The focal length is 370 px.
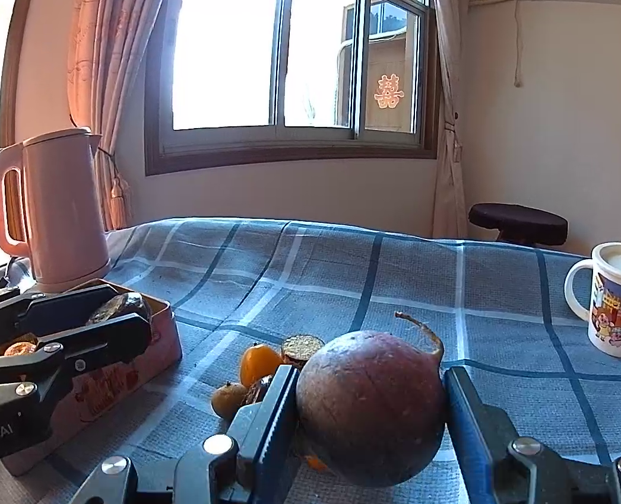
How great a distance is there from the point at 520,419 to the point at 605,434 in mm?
69

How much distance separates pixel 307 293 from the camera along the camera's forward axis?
411 millimetres

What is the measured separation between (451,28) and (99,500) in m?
2.52

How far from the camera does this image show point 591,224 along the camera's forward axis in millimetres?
1782

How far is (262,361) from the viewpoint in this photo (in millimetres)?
243

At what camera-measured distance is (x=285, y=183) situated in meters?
1.59

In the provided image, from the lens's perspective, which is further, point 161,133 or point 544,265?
point 161,133

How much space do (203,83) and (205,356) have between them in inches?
52.29

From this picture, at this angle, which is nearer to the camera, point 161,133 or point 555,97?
point 161,133

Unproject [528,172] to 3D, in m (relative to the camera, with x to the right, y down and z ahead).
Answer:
(1.415, -0.560, 2.060)

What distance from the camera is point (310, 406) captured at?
0.09m

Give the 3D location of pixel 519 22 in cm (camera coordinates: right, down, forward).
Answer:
(133.3, -163.5, 183.1)

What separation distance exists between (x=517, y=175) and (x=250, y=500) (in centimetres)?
254.9

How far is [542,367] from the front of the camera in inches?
10.22

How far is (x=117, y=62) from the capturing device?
905mm

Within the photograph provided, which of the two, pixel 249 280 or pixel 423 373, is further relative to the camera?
pixel 249 280

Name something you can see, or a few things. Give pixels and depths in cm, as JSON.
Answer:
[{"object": "purple passion fruit", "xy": [370, 399], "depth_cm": 8.8}, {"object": "brown disc-shaped fruit", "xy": [301, 345], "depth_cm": 27.0}, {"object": "tin", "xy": [128, 381], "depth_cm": 24.8}, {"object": "orange fruit", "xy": [259, 360], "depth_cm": 24.3}, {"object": "small yellow-brown fruit", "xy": [229, 399], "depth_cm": 22.2}, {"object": "pink kettle", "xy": [60, 209], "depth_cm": 43.4}]

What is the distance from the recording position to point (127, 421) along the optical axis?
0.708 feet
